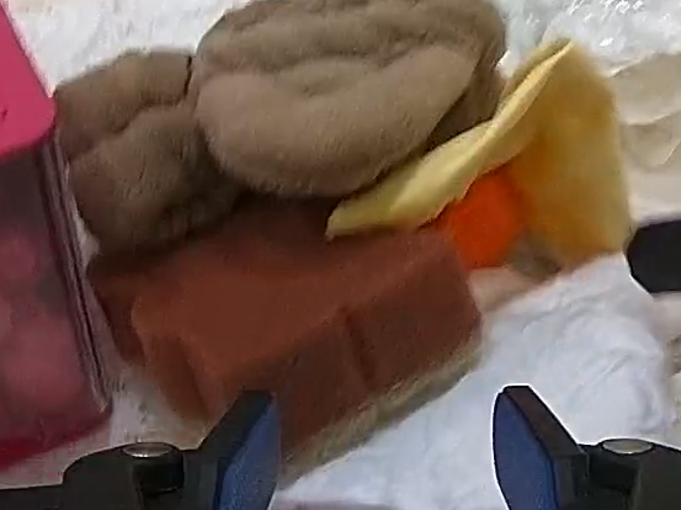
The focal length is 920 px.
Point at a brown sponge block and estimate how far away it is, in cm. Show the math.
Location: (262, 304)
Endpoints: (150, 371), (456, 255)
Span in the image = sqrt((456 - 150)**2 + (371 - 255)**2) = 327 px
Actual span ~ 8.1 cm
Distance = focal length * actual span / span in the image = 920 * 8.1 / 327 = 22.8 cm
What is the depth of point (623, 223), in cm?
28.0
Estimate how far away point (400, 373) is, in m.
0.21
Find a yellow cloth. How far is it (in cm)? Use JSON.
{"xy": [551, 132], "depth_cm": 26.3}
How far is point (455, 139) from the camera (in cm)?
22.8
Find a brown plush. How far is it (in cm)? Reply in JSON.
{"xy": [318, 88], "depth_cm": 23.3}
